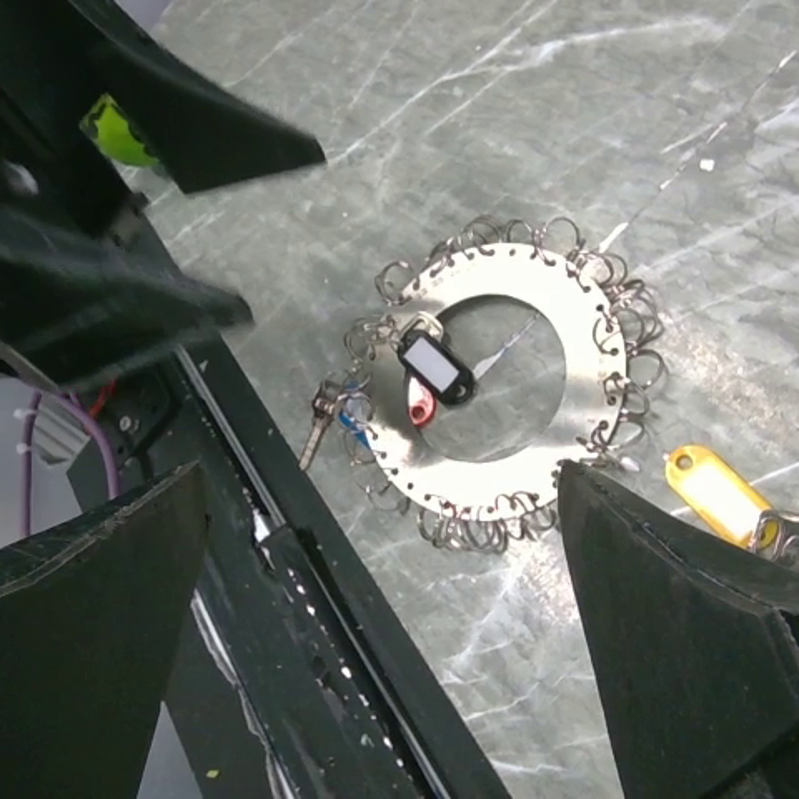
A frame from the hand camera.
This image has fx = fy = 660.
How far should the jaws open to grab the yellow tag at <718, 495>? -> 0.02m
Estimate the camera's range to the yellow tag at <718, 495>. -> 0.26m
